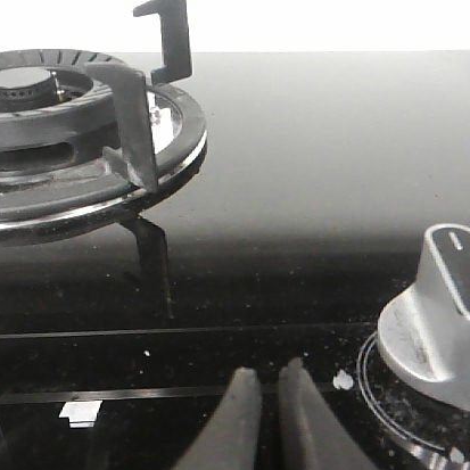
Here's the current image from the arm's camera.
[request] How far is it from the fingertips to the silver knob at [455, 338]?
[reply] 5.4 centimeters
